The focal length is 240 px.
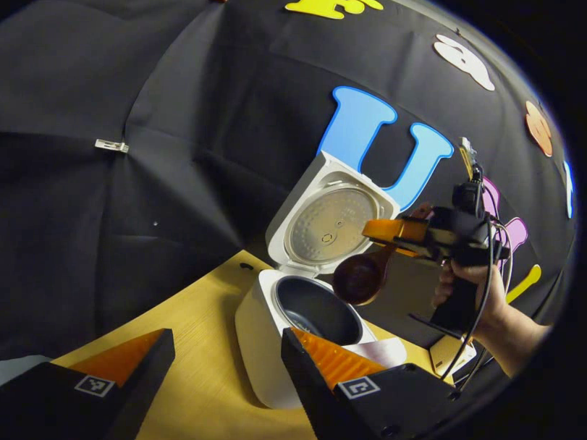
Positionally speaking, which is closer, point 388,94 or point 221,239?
point 388,94

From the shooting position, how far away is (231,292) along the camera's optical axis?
53.0 cm

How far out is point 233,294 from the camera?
0.525 meters

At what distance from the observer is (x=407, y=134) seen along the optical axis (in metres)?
0.501

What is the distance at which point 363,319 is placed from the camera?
74.7 centimetres

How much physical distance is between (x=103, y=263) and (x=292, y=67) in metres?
0.830

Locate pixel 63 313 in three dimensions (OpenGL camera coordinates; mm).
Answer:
(-658, -325, -374)

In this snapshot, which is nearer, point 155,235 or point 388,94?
point 388,94

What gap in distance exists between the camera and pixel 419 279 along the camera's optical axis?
63.1 centimetres

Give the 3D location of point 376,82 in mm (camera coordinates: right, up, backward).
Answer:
(242, 390, -471)

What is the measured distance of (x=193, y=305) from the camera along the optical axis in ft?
1.340

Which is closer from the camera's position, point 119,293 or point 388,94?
point 388,94

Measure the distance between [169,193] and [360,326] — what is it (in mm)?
632

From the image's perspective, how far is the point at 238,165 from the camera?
2.026 feet

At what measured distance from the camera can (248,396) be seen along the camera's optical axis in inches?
10.34

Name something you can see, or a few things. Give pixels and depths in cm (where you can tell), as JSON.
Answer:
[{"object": "yellow wooden table", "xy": [201, 405], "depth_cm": 20.6}, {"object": "white rice cooker", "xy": [263, 347], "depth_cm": 29.3}, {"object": "small tan box", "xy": [447, 353]}, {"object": "dark wooden spoon", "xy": [359, 280]}]

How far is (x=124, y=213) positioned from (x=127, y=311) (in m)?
0.414

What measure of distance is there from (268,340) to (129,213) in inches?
21.73
